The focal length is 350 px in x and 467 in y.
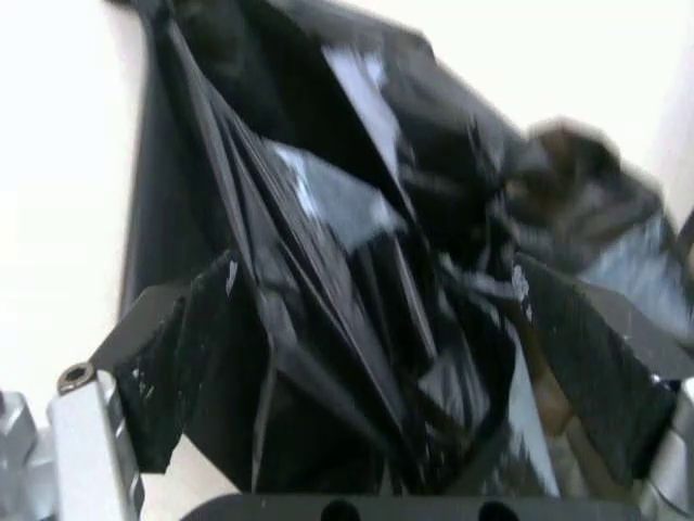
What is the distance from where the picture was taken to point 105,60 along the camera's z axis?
0.214 m

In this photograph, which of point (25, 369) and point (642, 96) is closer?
point (25, 369)

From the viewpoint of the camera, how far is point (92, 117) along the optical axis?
0.215 metres

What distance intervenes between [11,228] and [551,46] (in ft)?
1.701

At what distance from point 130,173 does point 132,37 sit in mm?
64

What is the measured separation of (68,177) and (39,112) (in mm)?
30

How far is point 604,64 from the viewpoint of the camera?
0.457 metres

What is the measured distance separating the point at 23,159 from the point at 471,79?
37.3cm

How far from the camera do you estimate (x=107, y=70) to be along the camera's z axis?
0.215m

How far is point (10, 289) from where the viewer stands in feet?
0.690

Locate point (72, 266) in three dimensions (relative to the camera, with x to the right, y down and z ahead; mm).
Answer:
(-178, 2, 224)

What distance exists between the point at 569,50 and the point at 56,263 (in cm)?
53.9

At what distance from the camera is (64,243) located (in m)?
0.220

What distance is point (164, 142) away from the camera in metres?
0.218

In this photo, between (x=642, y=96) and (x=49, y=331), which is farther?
(x=642, y=96)

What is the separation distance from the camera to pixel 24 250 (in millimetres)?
210

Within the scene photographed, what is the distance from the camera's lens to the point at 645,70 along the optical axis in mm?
486

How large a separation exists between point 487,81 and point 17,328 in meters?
0.431

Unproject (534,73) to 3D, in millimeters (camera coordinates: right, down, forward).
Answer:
(220, -166, 407)

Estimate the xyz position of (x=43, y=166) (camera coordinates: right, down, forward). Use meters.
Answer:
(-0.182, -0.043, 0.207)
